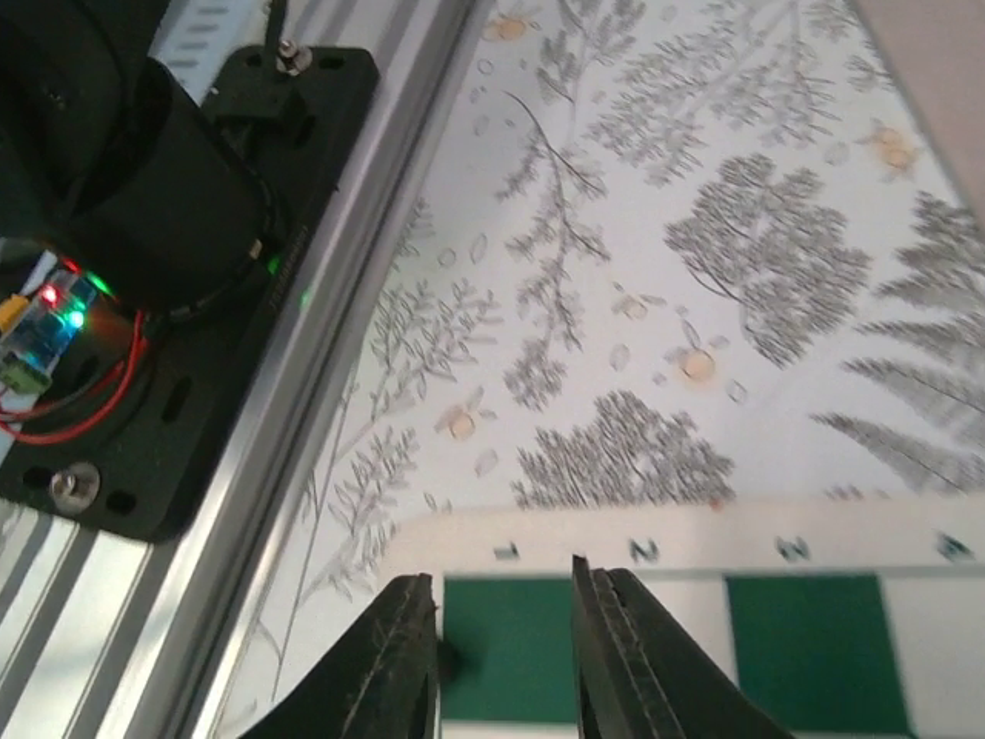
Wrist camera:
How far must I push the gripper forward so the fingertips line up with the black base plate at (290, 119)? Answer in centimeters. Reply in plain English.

In the gripper's forward direction, the gap from the tips to the black base plate at (290, 119) measures 19.3 cm.

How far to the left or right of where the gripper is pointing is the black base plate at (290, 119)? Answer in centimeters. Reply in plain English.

The left-right offset of the black base plate at (290, 119) with respect to the end effector is 8.8 cm to the left.

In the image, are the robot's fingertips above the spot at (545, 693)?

Yes.

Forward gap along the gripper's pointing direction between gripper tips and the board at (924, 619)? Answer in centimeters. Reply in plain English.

Along where the gripper points, the separation between its tips and the board at (924, 619) is 4.7 cm.

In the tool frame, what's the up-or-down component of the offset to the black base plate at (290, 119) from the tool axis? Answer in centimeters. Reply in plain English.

The gripper's vertical error to the black base plate at (290, 119), expressed in its own frame, is 5.2 cm up.

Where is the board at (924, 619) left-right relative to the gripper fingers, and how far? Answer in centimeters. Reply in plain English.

The side-to-side move that centers the gripper on the board at (924, 619) is 9.7 cm to the right.

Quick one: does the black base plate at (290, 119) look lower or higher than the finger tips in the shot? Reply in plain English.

The black base plate at (290, 119) is higher in the shot.

